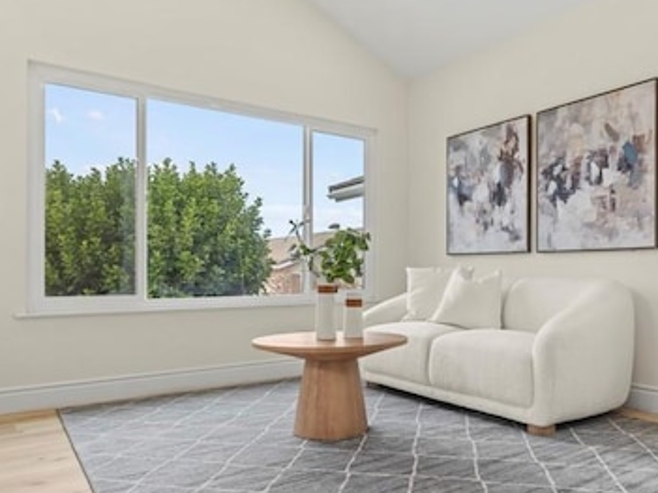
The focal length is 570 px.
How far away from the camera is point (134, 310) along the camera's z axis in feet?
13.3

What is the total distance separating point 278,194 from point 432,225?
1.33 meters

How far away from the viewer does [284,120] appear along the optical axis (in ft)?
15.5

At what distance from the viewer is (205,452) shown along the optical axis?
268 centimetres

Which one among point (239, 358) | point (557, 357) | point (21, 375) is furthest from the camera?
point (239, 358)

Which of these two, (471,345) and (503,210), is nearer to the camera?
(471,345)

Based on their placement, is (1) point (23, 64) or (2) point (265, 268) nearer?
(1) point (23, 64)

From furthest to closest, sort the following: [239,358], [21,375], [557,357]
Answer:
[239,358] → [21,375] → [557,357]

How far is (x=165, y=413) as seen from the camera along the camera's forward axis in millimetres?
3476

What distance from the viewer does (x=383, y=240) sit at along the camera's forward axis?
16.7 ft

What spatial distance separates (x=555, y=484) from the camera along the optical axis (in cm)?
203

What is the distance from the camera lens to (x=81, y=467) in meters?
2.60

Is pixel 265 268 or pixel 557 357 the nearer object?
pixel 557 357

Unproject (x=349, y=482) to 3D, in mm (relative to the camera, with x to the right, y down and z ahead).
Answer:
(88, 916, 2192)

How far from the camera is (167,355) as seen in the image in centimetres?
412

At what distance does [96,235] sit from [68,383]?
0.94 metres

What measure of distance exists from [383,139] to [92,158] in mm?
2307

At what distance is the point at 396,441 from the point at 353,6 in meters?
3.41

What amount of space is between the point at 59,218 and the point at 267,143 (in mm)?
1544

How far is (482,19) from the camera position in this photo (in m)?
4.11

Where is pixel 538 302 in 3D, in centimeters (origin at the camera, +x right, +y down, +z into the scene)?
(134, 36, 345)

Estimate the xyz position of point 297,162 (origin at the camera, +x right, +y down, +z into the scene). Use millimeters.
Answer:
(-226, -681, 4809)

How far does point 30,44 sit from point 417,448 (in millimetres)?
3259
